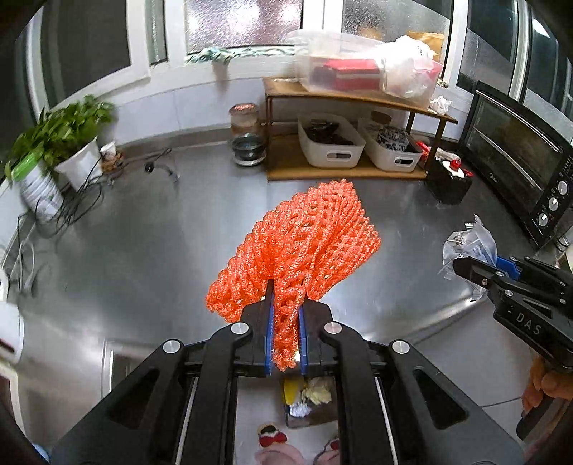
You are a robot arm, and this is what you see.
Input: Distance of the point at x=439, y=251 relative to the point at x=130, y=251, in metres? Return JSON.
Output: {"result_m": 0.577}
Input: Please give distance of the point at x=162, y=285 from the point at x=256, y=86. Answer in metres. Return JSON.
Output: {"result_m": 0.533}
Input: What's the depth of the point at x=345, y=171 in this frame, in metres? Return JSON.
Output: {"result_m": 0.488}
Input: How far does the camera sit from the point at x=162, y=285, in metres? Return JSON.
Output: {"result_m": 0.290}
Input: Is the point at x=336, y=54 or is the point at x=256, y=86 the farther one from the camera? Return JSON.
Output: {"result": "point at x=256, y=86"}
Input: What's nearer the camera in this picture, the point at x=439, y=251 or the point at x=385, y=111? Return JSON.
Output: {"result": "point at x=439, y=251"}
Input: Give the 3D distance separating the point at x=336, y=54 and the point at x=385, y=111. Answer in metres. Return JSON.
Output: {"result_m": 0.355}
